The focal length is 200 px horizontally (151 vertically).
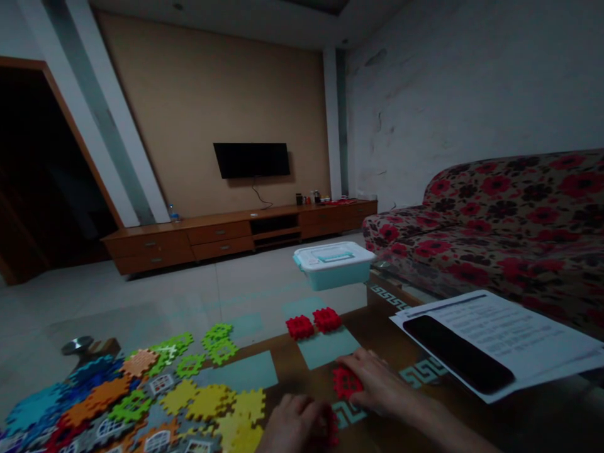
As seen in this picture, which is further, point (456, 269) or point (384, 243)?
point (384, 243)

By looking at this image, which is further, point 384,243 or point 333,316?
point 384,243

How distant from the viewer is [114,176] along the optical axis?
1.598 m

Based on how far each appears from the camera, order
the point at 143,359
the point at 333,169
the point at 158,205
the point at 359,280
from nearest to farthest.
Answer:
the point at 143,359 < the point at 359,280 < the point at 158,205 < the point at 333,169

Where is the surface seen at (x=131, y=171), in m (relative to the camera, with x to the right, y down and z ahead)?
(-1.386, -0.596, 1.597)

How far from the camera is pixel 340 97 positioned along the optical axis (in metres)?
2.139

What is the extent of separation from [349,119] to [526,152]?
1.661m

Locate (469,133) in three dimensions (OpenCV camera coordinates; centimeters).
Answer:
(126.4, -93.3, 148.2)

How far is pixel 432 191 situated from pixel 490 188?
1.126 feet

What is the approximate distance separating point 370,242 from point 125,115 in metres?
2.167

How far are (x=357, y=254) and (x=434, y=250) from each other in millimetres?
589

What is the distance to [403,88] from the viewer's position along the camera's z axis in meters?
1.719

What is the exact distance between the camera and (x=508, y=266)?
79.2 centimetres

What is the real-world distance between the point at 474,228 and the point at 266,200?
1.888 meters

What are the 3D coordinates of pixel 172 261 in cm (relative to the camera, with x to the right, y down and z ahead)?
(-116.9, 41.1, 180.6)

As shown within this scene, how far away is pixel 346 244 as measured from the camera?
773 millimetres

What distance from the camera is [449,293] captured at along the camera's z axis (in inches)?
40.25

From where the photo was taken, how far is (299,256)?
686 millimetres

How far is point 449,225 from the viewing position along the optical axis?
135.0cm

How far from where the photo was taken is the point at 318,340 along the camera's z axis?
471 millimetres

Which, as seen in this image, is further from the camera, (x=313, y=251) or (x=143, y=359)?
(x=313, y=251)

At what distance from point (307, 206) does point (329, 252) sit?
1.934 metres

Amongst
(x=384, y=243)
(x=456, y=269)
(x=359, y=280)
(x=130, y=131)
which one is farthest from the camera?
(x=130, y=131)
